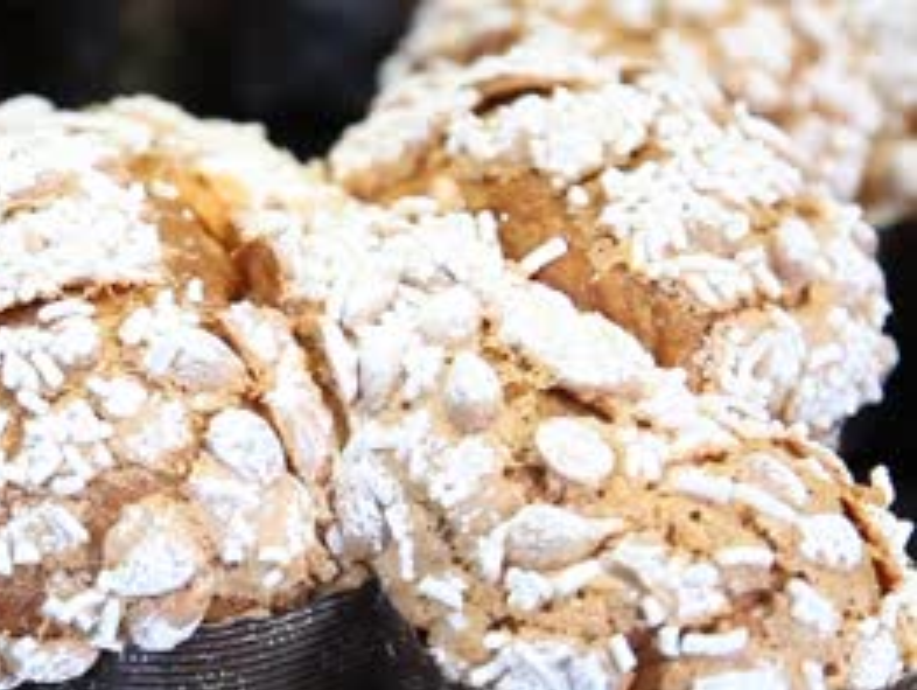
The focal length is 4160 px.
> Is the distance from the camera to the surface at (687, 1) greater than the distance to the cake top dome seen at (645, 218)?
Yes
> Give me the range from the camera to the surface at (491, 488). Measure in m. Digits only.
0.775
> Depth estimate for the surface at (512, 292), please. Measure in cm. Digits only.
80.7
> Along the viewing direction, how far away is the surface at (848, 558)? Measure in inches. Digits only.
30.2
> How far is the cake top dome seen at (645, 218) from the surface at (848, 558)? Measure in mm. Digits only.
100
